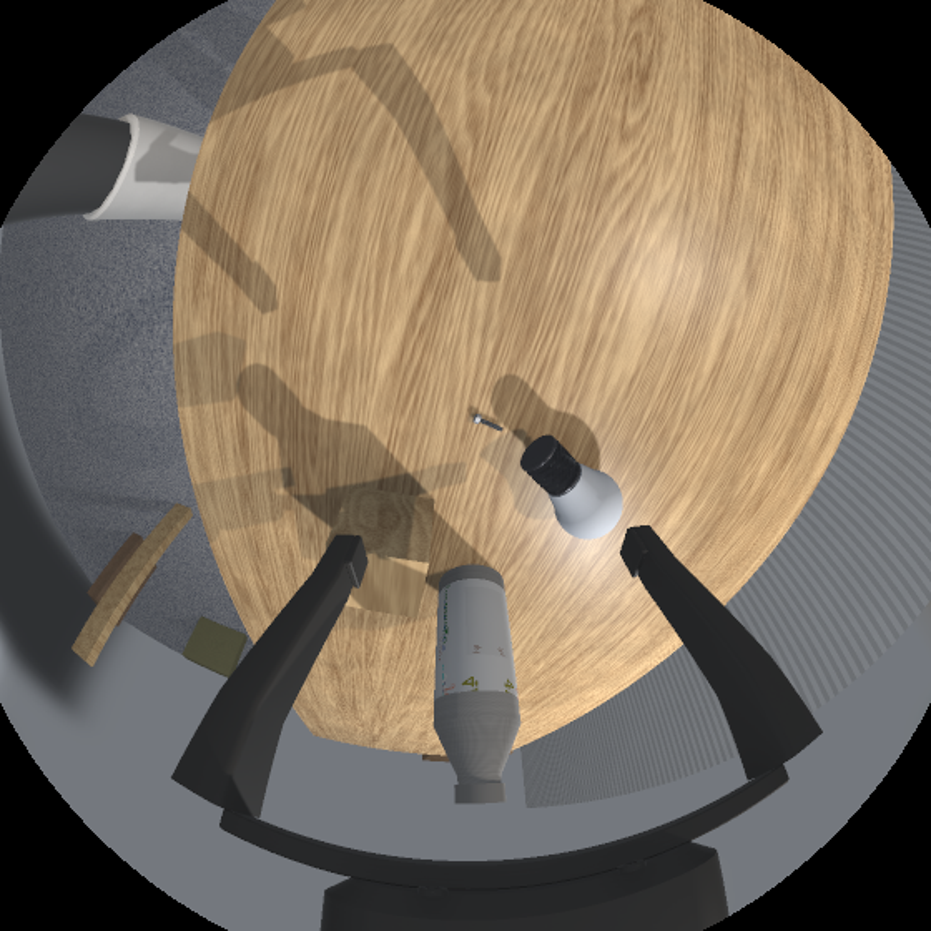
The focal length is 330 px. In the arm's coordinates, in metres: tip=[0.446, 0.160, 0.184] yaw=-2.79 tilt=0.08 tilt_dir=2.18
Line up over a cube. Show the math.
Cube: pixel (388, 547)
Going straight down, the gripper lands at: (482, 439)
Offset right in the image ≈ -0.056 m
Offset up in the image ≈ -0.038 m
Image right, in the arm's axes = (cos(yaw), sin(yaw)) = (cos(-2.79), sin(-2.79)) = (-0.939, -0.344)
Image up, in the arm's axes = (-sin(yaw), cos(yaw)) = (0.344, -0.939)
Move = offset right * image right + offset up * image up = -0.056 * (-0.939, -0.344) + (-0.038) * (0.344, -0.939) = (0.040, 0.055) m
Target = tip + move = (0.446, 0.160) + (0.040, 0.055) = (0.486, 0.215) m
Length of the move = sqrt(0.040^2 + 0.055^2) = 0.068 m
Already lined up (within 0.02 m)? 0.068 >= 0.02, so no
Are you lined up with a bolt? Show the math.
Bolt: pixel (486, 423)
Going straight down, the gripper lands at: (482, 439)
Offset right in the image ≈ 0.001 m
Offset up in the image ≈ 0.012 m
Image right, in the arm's axes = (cos(yaw), sin(yaw)) = (cos(-2.79), sin(-2.79)) = (-0.939, -0.344)
Image up, in the arm's axes = (-sin(yaw), cos(yaw)) = (0.344, -0.939)
Move = offset right * image right + offset up * image up = 0.001 * (-0.939, -0.344) + 0.012 * (0.344, -0.939) = (0.003, -0.012) m
Target = tip + move = (0.446, 0.160) + (0.003, -0.012) = (0.449, 0.148) m
Length of the move = sqrt(0.003^2 + (-0.012)^2) = 0.012 m
Lined up (within 0.02 m)? 0.012 < 0.02, so yes
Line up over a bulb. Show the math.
Bulb: pixel (574, 489)
Going straight down, the gripper lands at: (482, 439)
Offset right in the image ≈ 0.048 m
Offset up in the image ≈ -0.014 m
Image right, in the arm's axes = (cos(yaw), sin(yaw)) = (cos(-2.79), sin(-2.79)) = (-0.939, -0.344)
Image up, in the arm's axes = (-sin(yaw), cos(yaw)) = (0.344, -0.939)
Move = offset right * image right + offset up * image up = 0.048 * (-0.939, -0.344) + (-0.014) * (0.344, -0.939) = (-0.050, -0.003) m
Target = tip + move = (0.446, 0.160) + (-0.050, -0.003) = (0.396, 0.157) m
Length of the move = sqrt((-0.050)^2 + (-0.003)^2) = 0.050 m
Already lined up (within 0.02 m)? 0.050 >= 0.02, so no
